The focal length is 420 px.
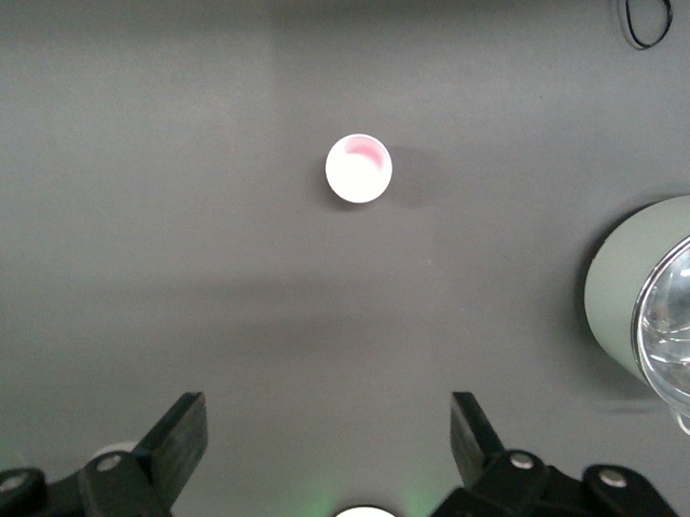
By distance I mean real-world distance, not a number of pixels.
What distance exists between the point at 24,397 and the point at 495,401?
77.0 centimetres

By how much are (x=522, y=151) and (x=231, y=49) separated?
402 millimetres

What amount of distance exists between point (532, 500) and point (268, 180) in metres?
0.534

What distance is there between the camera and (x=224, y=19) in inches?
20.96

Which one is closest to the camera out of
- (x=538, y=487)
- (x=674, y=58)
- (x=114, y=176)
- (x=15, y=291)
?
(x=538, y=487)

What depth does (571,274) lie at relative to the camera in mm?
572

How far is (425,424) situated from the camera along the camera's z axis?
64.6cm

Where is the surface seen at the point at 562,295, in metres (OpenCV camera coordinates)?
(0.300, 0.050, 0.580)

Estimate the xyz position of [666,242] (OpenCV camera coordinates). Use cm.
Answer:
(34.8, -1.9, 45.1)

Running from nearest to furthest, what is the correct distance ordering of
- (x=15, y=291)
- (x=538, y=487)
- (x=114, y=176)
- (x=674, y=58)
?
(x=538, y=487) → (x=674, y=58) → (x=114, y=176) → (x=15, y=291)

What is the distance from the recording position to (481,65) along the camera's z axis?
20.50 inches

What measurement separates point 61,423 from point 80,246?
0.322m

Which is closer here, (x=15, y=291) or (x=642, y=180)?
(x=642, y=180)

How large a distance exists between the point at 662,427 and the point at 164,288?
773 mm

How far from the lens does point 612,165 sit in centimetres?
53.5

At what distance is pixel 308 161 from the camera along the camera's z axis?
56.6cm

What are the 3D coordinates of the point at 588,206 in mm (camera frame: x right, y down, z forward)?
(319, -72, 550)

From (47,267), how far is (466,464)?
71.2 cm

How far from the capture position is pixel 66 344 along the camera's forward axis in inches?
26.12

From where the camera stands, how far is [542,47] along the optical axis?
0.510m

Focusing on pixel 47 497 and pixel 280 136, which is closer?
pixel 47 497

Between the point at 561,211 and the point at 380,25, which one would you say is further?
the point at 561,211

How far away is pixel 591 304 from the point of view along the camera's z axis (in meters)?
0.552
